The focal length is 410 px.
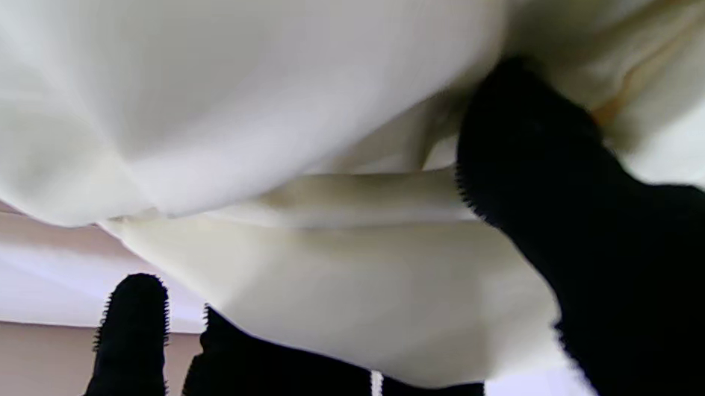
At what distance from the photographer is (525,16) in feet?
0.27

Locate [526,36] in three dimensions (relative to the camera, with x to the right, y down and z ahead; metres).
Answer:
(0.036, -0.034, 0.085)

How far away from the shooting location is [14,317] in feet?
0.84

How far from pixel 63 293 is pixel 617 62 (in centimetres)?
32.8

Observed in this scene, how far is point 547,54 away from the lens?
8.9 centimetres

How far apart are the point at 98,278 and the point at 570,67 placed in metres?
0.32

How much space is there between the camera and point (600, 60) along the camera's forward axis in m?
0.09

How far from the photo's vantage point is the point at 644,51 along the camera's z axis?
0.280ft

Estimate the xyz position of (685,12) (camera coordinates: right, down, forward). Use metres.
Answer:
(0.065, -0.036, 0.080)

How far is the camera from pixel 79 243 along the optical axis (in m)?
0.29

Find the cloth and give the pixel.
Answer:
[293,249]

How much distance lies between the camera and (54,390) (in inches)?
10.33

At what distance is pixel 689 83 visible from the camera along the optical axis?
8.4 cm

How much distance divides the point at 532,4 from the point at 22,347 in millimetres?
338
